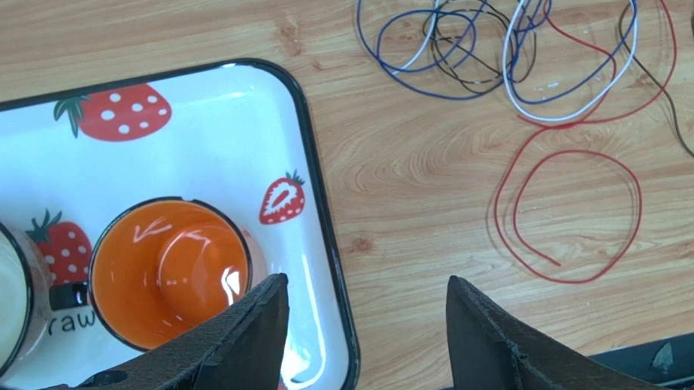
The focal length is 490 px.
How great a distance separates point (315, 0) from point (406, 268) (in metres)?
0.221

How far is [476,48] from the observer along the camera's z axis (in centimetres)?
38.9

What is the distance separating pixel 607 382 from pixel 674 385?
0.386 m

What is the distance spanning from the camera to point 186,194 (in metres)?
0.366

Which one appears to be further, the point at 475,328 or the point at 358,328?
the point at 358,328

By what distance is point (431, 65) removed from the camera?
1.259ft

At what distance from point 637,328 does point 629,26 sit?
0.242m

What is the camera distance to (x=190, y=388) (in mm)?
68

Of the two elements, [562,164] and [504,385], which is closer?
[504,385]

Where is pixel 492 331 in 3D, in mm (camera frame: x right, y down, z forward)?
(29, 28, 95)

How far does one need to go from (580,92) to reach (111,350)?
0.405 meters

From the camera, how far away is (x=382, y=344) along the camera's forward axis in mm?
352

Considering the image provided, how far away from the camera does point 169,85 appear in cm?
37.1

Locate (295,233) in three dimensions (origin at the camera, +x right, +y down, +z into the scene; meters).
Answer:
(-0.038, 0.029, 0.360)

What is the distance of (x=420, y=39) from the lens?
1.280 ft

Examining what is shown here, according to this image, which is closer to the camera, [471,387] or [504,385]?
[504,385]

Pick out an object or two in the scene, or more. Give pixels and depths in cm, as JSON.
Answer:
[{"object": "orange cup", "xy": [163, 270], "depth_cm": 34.6}, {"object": "strawberry-print tray", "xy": [220, 134], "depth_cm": 37.1}]

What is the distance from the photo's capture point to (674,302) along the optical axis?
359 mm
